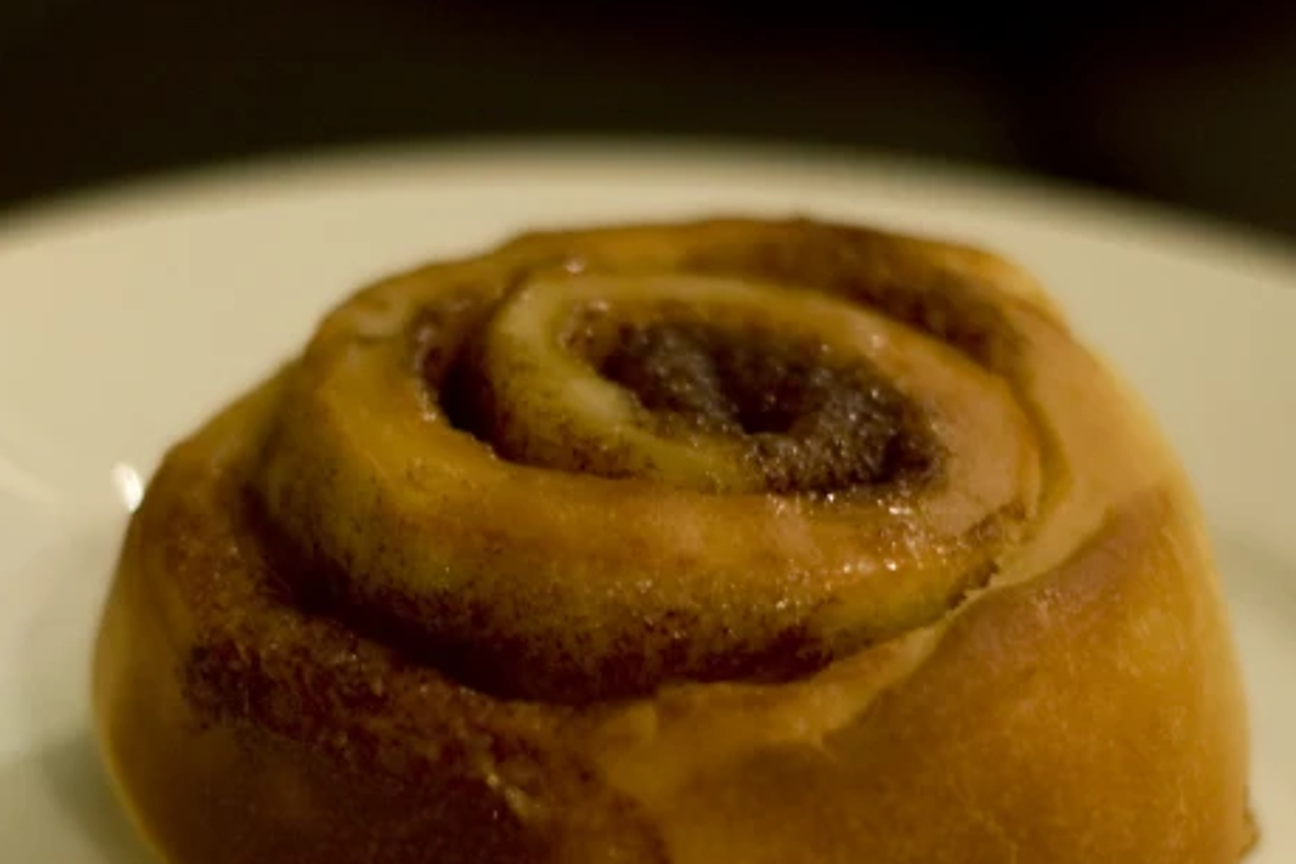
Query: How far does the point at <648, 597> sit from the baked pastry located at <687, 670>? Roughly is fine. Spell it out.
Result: Six millimetres.
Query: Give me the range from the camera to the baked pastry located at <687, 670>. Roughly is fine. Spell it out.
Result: Two hundred fifty millimetres.
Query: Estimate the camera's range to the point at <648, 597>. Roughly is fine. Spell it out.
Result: Two hundred fifty millimetres.
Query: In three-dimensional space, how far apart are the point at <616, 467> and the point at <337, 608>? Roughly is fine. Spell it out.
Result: Twenty-six millimetres.
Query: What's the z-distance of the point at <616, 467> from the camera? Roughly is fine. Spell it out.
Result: Two hundred sixty-two millimetres.
